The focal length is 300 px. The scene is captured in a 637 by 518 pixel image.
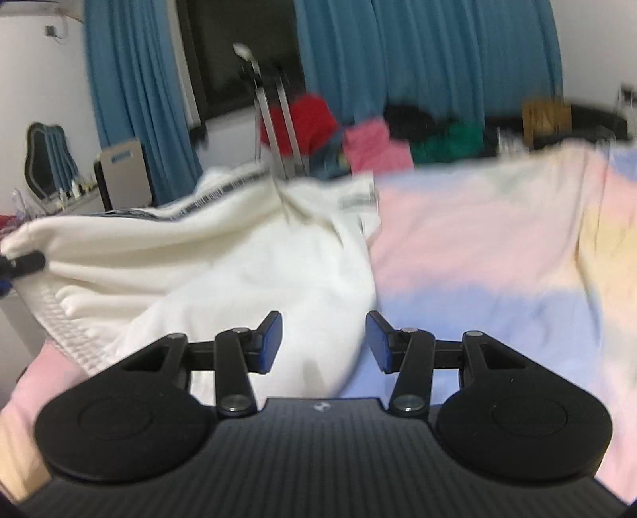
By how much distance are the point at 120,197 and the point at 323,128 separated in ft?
3.494

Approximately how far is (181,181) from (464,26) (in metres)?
2.101

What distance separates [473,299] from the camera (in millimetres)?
303

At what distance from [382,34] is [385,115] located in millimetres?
511

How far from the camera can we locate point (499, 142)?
1244 mm

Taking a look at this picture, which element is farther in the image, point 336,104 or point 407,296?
point 336,104

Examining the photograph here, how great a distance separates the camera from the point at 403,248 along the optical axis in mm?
412

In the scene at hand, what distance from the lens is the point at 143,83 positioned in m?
1.516

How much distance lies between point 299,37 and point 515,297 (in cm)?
163.6

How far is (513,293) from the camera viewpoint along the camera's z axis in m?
0.293

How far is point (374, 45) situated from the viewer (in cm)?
133.8

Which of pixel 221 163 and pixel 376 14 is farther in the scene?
pixel 221 163

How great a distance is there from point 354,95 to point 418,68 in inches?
16.34

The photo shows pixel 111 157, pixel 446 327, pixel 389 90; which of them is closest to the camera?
pixel 446 327

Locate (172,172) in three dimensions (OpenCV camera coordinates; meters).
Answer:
(-1.073, -0.559, 1.798)

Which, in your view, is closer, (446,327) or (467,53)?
(446,327)

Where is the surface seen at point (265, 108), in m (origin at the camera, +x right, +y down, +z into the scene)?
(-0.244, -0.578, 1.066)

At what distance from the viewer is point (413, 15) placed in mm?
1229

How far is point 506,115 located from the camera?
1467mm

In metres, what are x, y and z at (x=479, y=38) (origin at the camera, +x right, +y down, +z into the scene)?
(0.928, -1.304, 1.249)

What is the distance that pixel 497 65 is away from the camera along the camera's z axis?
131.9cm

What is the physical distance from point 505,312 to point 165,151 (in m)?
2.100

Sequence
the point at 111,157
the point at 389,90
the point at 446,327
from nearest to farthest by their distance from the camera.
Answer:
the point at 446,327 → the point at 111,157 → the point at 389,90
